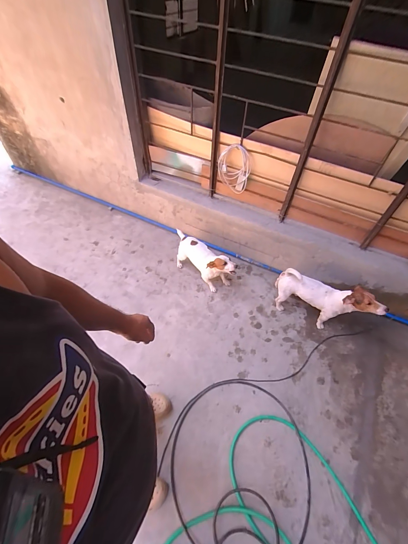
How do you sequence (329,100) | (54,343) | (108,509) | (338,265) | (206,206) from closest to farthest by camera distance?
(54,343), (108,509), (329,100), (338,265), (206,206)

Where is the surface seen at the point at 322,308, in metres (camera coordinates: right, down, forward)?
(0.710, 0.208, 1.505)

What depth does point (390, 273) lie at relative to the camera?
57.66 inches

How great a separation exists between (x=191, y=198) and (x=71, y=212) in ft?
3.528

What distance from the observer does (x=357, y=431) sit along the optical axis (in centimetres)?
131.1

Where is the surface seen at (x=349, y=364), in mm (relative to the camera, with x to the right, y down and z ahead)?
(868, 539, 1517)

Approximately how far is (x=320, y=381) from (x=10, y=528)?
1586 millimetres

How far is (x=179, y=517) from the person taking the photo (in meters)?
1.109

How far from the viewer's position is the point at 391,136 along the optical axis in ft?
3.503

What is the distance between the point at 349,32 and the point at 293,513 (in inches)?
74.69

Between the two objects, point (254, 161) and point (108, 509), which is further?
point (254, 161)

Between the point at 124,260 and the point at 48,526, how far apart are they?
182.0 cm

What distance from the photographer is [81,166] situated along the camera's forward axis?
2.038m

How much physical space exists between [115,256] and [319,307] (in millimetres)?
1449

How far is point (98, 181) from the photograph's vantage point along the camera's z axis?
2.089 m

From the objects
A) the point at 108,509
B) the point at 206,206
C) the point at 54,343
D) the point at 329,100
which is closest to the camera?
the point at 54,343

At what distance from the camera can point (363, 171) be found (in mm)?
1241

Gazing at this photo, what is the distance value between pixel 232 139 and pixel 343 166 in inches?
24.68

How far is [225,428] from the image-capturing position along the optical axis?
4.299 feet

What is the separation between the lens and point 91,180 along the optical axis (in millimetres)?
2113

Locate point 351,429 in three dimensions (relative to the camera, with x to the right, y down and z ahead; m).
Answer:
(0.751, 0.788, 1.314)

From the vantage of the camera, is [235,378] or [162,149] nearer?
[235,378]

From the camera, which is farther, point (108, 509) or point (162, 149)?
point (162, 149)
